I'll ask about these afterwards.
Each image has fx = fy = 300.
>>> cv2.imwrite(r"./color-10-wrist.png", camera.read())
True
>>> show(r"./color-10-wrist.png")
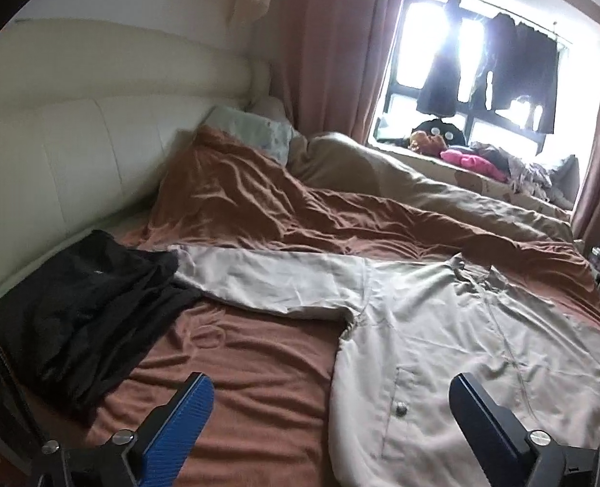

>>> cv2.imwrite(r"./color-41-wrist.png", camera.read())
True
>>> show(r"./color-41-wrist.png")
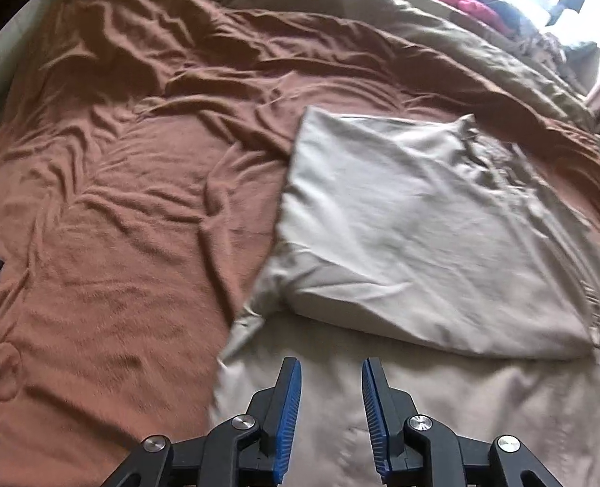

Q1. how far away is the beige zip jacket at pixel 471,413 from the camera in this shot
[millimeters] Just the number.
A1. 178

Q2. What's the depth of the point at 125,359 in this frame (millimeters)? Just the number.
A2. 169

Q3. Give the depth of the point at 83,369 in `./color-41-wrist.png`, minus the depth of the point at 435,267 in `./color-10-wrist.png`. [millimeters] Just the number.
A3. -525

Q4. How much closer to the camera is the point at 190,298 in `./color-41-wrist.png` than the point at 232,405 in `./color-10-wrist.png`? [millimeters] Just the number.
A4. 89

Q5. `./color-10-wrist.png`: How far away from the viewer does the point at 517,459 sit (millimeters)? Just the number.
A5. 48

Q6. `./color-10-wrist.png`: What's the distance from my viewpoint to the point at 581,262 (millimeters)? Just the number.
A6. 760

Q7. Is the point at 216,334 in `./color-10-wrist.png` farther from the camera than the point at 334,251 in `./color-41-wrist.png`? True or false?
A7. true

